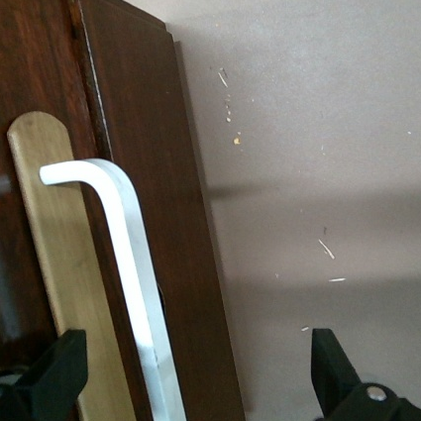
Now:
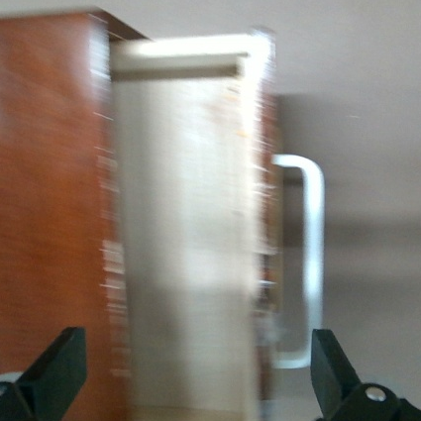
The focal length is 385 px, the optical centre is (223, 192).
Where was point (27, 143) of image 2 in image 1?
out of view
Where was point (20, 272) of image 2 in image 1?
out of view
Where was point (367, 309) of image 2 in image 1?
out of view
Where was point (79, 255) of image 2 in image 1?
out of view
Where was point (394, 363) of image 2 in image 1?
out of view
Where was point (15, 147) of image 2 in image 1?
out of view
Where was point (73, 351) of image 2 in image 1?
on the gripper
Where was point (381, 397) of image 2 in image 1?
on the gripper
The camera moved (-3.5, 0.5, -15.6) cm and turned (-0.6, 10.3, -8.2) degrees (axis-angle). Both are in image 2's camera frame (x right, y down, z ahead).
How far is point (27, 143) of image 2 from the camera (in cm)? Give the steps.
Same point in image 1: out of view, so can't triangulate
Estimated depth ≈ 24.1 cm
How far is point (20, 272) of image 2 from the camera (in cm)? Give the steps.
Same point in image 1: out of view, so can't triangulate
Estimated depth ≈ 25.7 cm
